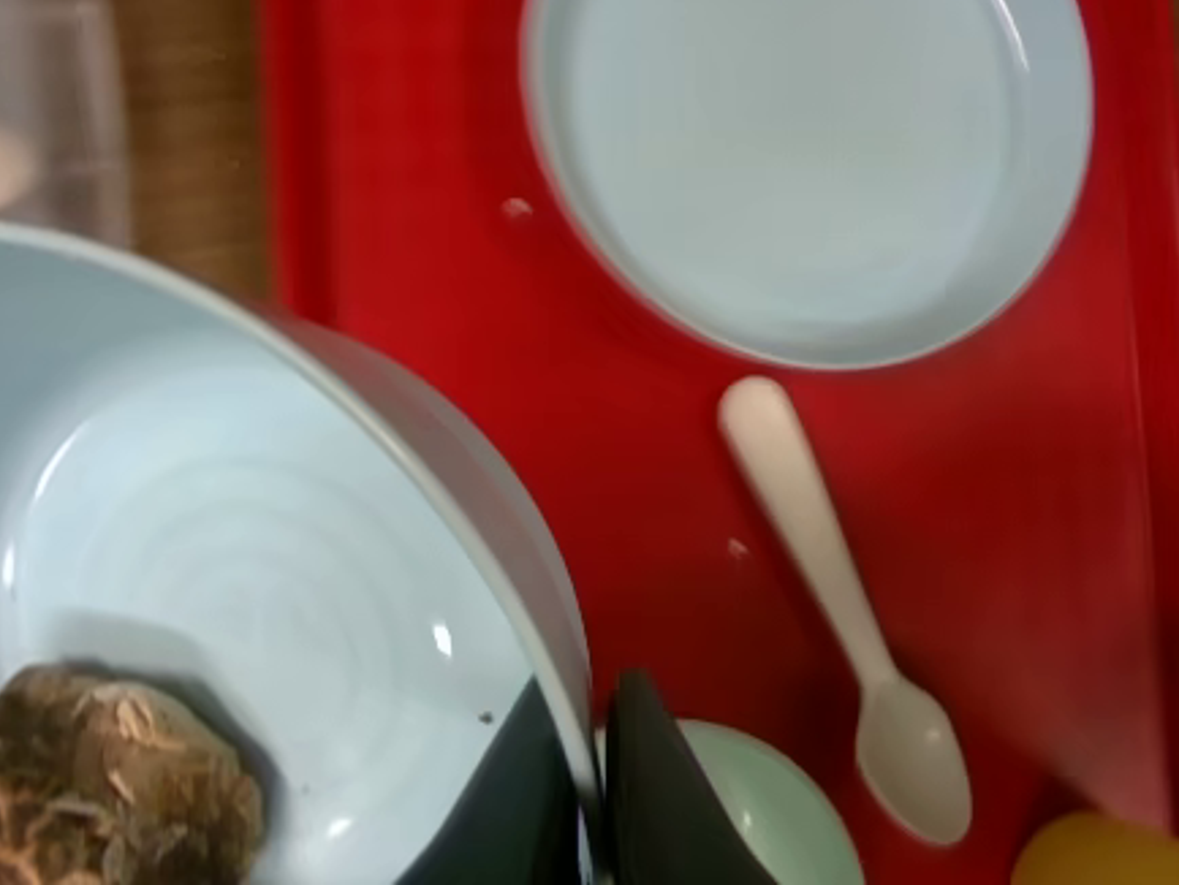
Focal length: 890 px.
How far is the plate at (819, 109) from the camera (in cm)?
29.6
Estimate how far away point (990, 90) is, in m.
0.30
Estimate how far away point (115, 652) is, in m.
0.12
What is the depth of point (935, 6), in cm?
30.0
